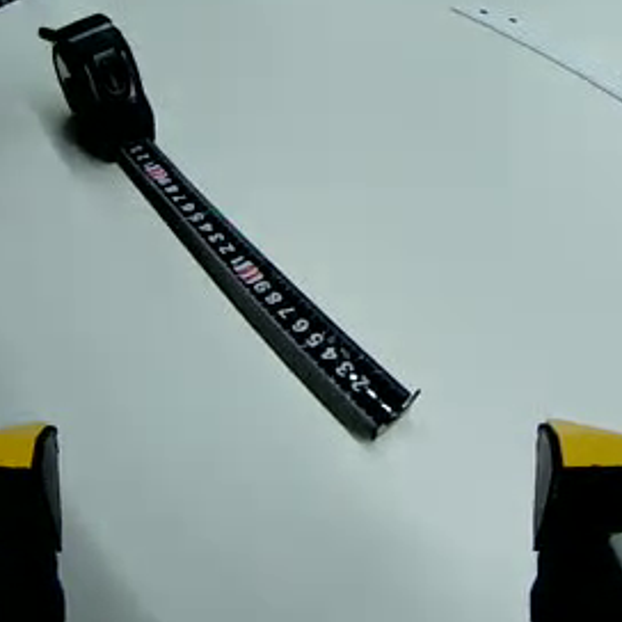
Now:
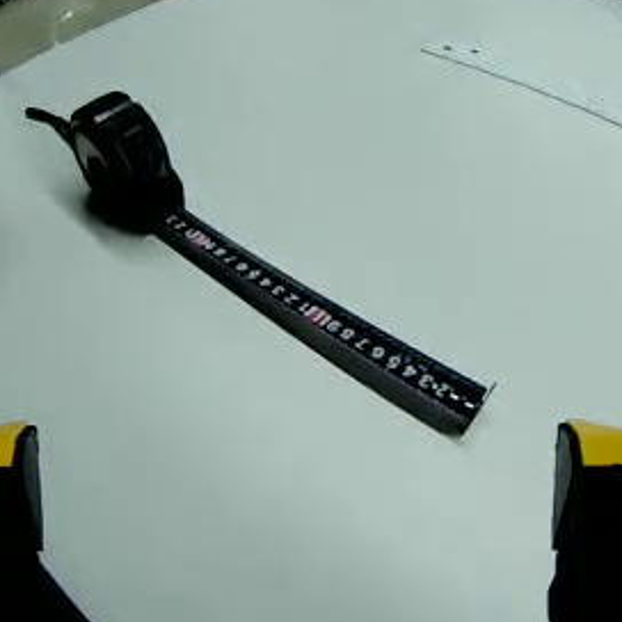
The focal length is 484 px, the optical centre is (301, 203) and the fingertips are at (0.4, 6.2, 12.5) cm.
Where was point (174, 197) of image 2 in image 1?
[145, 127]
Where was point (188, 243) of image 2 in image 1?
[144, 176]
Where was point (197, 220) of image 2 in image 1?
[160, 153]
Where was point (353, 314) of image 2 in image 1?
[285, 277]
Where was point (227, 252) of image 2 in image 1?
[179, 190]
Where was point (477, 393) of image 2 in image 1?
[399, 397]
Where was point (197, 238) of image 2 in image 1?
[155, 172]
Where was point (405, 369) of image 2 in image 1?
[326, 350]
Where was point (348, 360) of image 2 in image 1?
[268, 328]
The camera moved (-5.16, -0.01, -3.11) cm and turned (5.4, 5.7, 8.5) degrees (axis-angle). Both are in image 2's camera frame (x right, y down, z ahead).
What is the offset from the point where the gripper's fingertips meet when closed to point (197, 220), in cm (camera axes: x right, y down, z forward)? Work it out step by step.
Match in image 1: (160, 153)
Lens distortion: small
With the camera's turn undone = (160, 153) rotated by (-5.4, -5.7, -8.5) degrees = (104, 223)
Disparity in x = 104 − 197 = -93 px
Pixels from centre = 104 − 301 = -197 px
Depth = (focal length × move right − pixels from centre × move ahead) / disparity = (484 × (-5.16) − (-197) × (-3.11)) / (-93) = (-2497.44 − 612.67) / (-93) = -3110.11 / (-93) = 33.4 cm
Right of the camera = (x − centre x) × depth / focal length = (197 − 301) × 33.4 / 484 = -7.2 cm
Down from the camera = (y − centre y) × depth / focal length = (220 − 203) × 33.4 / 484 = 1.2 cm
Offset = (right, down, depth) − fingertips = (-7.2, 1.2, 33.4) − (0.4, 6.2, 12.5) = (-7.6, -5.0, 20.9) cm
If I closed now, would that point be between the fingertips? no
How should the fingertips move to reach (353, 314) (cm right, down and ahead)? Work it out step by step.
Match in image 1: (285, 277)
Lens distortion: small
With the camera's turn undone = (285, 277) rotated by (-5.4, -5.7, -8.5) degrees = (251, 330)
Disparity in x = 251 − 353 = -102 px
Pixels from centre = 251 − 301 = -50 px
Depth = (focal length × move right − pixels from centre × move ahead) / disparity = (484 × (-5.16) − (-50) × (-3.11)) / (-102) = (-2497.44 − 155.5) / (-102) = -2652.94 / (-102) = 26.0 cm
Right of the camera = (x − centre x) × depth / focal length = (353 − 301) × 26.0 / 484 = 2.8 cm
Down from the camera = (y − centre y) × depth / focal length = (314 − 203) × 26.0 / 484 = 6.0 cm
Offset = (right, down, depth) − fingertips = (2.8, 6.0, 26.0) − (0.4, 6.2, 12.5) = (2.4, -0.2, 13.5) cm
If I closed now, would that point be between the fingertips? no
